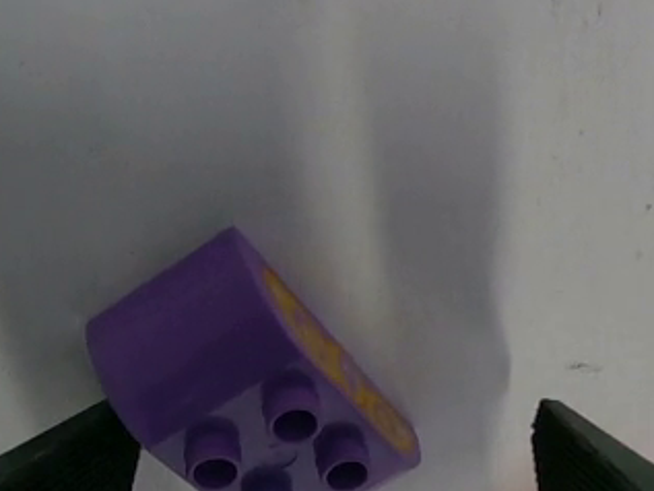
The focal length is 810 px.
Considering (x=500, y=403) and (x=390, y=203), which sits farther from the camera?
(x=500, y=403)

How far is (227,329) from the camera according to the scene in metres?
0.122

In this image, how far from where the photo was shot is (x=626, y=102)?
13.0 centimetres

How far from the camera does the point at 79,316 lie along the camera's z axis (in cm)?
13.2

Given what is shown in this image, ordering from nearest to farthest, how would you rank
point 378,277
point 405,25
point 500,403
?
1. point 405,25
2. point 378,277
3. point 500,403

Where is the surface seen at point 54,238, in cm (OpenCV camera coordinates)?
(-4.1, -0.1, 12.4)

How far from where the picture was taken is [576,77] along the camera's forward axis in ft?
0.414

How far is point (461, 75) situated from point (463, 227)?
1.06 inches

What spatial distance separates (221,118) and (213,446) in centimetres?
5.0

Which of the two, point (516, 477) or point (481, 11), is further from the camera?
point (516, 477)

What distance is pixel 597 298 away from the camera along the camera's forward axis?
151 mm

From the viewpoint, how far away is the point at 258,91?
0.388 feet

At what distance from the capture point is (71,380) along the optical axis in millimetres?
138

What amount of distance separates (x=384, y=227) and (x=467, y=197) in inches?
0.57

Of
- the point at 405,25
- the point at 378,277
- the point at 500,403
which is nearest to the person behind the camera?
the point at 405,25

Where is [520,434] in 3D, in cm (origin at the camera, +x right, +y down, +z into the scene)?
(4.1, 4.0, 16.7)

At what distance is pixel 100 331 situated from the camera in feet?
0.426

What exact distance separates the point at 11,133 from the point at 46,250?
1.9 centimetres

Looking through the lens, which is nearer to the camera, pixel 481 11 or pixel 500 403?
pixel 481 11

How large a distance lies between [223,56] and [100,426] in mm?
61

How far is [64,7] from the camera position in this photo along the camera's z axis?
0.354 ft

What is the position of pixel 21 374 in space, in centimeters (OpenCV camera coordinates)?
(-5.1, 2.2, 13.6)

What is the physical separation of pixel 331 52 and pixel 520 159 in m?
0.037
